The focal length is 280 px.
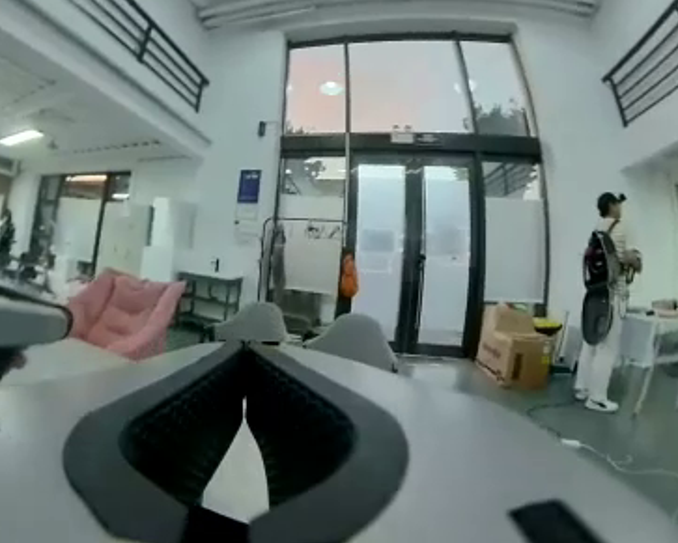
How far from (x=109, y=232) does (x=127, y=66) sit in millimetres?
2350

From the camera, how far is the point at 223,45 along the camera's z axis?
3183 millimetres

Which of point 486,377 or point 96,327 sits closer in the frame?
point 96,327

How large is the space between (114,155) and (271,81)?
285.1cm

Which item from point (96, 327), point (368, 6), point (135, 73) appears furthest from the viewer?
point (368, 6)

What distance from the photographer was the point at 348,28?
10.613 feet

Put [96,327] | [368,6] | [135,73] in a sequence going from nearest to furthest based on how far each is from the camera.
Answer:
[96,327] → [135,73] → [368,6]

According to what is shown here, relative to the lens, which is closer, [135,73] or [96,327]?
[96,327]

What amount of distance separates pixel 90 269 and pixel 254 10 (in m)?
4.865

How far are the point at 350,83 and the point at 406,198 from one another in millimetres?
1804

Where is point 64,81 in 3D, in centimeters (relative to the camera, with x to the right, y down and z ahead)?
(-224.5, -153.3, 124.5)

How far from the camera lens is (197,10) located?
2.700 metres

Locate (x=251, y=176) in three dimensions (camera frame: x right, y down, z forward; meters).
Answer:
(-1.091, -1.203, 3.330)

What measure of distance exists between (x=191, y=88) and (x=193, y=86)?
0.071 metres

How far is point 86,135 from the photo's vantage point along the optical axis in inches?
105.10

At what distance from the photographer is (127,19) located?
1.586 meters

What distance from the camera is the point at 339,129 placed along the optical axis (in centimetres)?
349.4

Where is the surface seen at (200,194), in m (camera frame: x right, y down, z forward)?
(-1.828, -0.989, 3.353)

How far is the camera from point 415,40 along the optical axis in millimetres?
3407

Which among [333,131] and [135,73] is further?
[333,131]

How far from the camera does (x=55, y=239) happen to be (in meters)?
3.332

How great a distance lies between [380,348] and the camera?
1.616 meters

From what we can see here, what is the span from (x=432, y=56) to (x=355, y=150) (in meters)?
1.904
